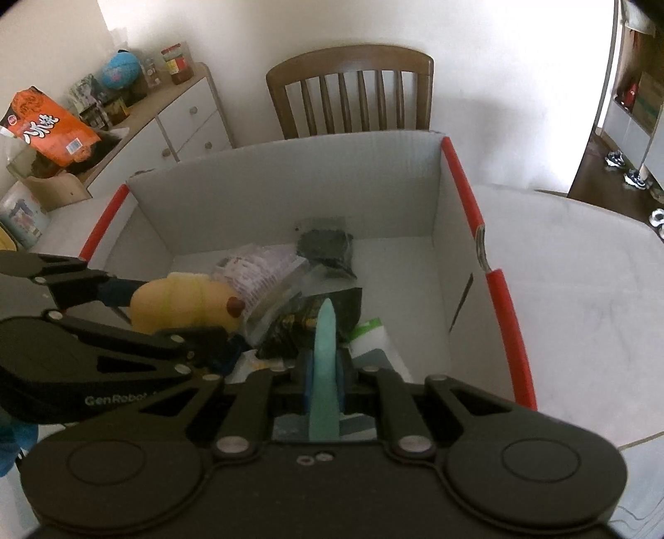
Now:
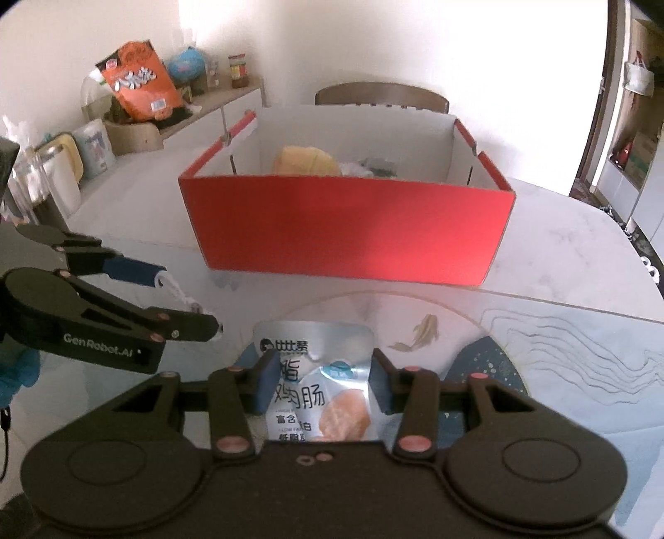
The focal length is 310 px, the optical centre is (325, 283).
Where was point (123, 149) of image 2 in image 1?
[53, 203]
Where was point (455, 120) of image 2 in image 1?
[443, 141]
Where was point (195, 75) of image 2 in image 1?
[131, 80]
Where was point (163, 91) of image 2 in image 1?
[74, 131]
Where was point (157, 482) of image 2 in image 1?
on the gripper
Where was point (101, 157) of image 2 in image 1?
[32, 225]
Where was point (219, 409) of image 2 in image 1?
on the gripper
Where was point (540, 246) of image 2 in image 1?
[572, 345]
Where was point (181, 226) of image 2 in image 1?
hidden
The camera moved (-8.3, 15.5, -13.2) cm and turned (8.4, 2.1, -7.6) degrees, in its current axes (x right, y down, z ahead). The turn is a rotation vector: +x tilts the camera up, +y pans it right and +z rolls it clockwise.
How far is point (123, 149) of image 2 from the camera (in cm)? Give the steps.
Same point in image 1: (53, 203)
Lens distortion: too large to triangulate
Depth ~ 61.6 cm
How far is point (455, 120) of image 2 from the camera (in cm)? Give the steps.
Same point in image 1: (443, 141)
Lens distortion: too large to triangulate
Depth ~ 34.1 cm
